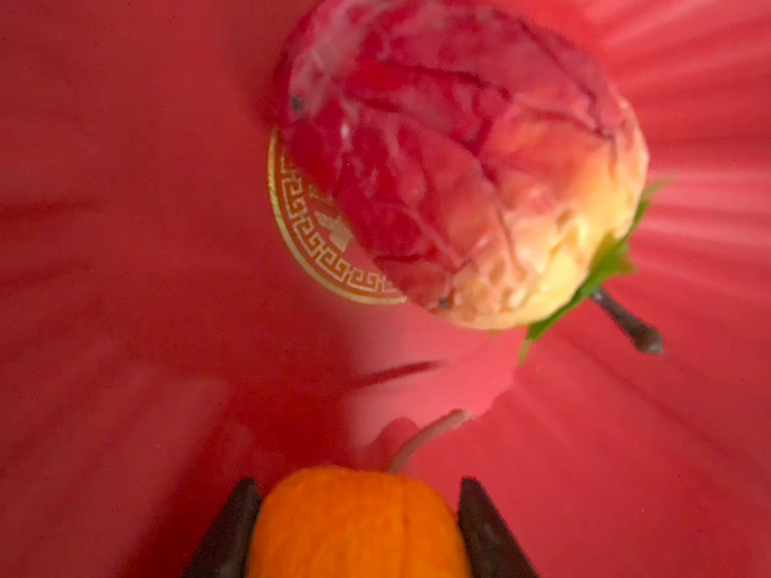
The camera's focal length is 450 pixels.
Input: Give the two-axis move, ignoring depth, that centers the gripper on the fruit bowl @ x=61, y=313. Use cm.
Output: left: 5.4, up: 4.0
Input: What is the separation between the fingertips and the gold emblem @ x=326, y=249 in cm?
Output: 5.2
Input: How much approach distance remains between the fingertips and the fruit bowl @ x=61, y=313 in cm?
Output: 0.8
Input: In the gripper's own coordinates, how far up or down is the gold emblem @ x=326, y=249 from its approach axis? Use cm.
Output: up: 4.0
